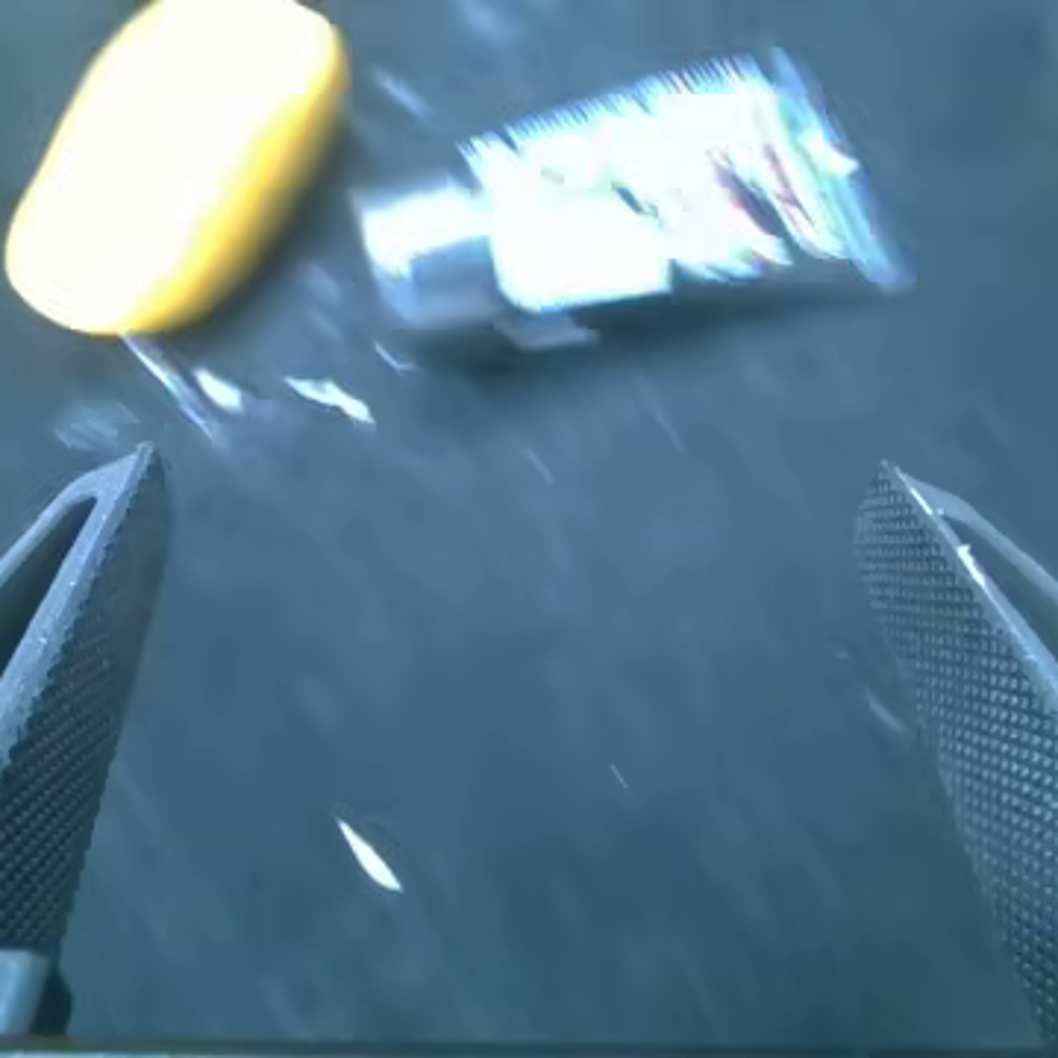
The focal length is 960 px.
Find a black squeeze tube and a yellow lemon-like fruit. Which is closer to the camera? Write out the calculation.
Black squeeze tube: at (456, 321), depth ≈ 24.7 cm
Yellow lemon-like fruit: at (195, 127), depth ≈ 27.5 cm
Compare the depths: 24.7 < 27.5
Answer: black squeeze tube
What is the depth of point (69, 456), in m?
0.31
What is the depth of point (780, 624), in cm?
24.1
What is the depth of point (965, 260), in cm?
24.5
